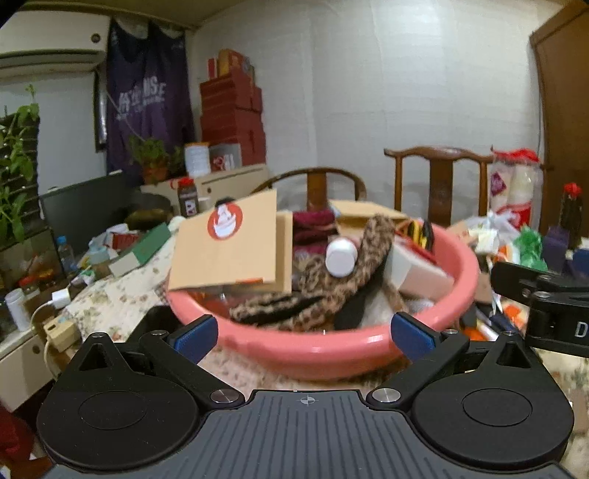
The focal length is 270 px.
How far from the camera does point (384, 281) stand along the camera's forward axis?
259mm

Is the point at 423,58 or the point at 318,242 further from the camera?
the point at 423,58

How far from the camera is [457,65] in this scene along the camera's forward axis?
3.528 ft

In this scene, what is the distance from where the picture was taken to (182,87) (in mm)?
1521

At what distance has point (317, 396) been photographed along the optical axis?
61mm

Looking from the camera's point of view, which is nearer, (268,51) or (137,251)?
(137,251)

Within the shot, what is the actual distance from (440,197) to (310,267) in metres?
1.00

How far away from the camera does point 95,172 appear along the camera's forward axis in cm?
121.1

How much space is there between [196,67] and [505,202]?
2.07m

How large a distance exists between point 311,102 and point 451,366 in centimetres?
168.7

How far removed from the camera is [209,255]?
0.24 meters

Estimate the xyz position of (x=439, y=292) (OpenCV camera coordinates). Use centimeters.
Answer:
(13.2, 4.4, 24.7)

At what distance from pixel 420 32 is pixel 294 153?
1.09 metres

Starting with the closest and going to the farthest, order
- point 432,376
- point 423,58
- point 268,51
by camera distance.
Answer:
point 432,376
point 423,58
point 268,51

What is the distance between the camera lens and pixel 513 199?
526 millimetres

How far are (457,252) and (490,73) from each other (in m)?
1.49

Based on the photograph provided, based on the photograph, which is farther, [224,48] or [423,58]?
[224,48]

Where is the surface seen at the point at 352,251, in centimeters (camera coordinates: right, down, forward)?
(4.3, 0.3, 25.0)

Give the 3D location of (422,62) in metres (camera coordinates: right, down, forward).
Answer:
(0.634, -1.007, 1.140)

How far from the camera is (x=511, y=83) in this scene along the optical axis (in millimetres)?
1004

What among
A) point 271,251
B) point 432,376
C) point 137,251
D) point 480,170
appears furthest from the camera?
point 480,170

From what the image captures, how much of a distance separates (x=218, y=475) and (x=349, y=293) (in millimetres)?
191

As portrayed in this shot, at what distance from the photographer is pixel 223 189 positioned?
1.27 m
